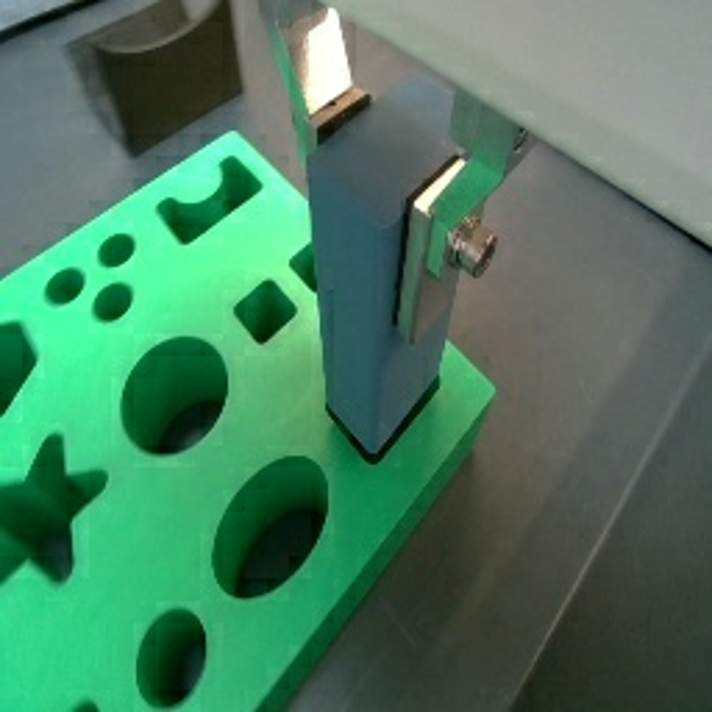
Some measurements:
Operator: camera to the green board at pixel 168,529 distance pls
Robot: Around 184 mm.
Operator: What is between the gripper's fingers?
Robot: A blue-grey rectangular block
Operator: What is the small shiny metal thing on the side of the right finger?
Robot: A bolt
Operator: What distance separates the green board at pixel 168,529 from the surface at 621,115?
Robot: approx 187 mm
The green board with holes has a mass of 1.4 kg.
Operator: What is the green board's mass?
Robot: The green board's mass is 1.4 kg.
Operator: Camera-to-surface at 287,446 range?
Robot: It's 202 mm away.
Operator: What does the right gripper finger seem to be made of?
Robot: It seems to be made of metal.
